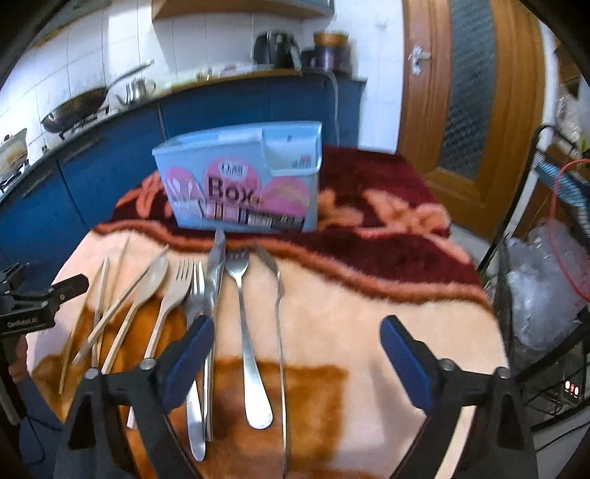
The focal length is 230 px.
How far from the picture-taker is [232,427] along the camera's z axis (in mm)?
109

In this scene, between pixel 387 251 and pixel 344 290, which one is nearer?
pixel 344 290

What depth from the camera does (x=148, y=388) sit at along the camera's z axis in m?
0.051

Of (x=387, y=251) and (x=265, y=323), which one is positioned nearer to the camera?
(x=265, y=323)

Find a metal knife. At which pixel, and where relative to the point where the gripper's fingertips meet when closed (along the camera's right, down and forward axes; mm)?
[214,273], offset (-77, -20, 72)

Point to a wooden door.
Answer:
[472, 92]

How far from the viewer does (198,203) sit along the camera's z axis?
23.8 centimetres

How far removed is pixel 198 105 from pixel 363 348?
0.842m

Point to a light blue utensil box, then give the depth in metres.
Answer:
(240,181), 0.211 metres

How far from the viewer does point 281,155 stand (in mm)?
244

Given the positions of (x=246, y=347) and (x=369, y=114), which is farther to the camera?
(x=369, y=114)

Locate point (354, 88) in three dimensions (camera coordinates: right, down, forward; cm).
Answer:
(36.5, -104.8, 109.4)

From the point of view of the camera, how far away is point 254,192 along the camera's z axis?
0.220 m

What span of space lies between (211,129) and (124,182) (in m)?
0.366

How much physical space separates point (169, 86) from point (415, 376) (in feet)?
4.197

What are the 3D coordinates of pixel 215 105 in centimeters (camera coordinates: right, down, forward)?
(-29.0, -54.5, 65.3)

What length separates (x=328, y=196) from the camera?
0.298 m

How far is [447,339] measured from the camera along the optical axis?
0.467 ft

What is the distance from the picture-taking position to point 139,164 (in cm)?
57.0

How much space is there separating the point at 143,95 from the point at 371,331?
1.237 meters
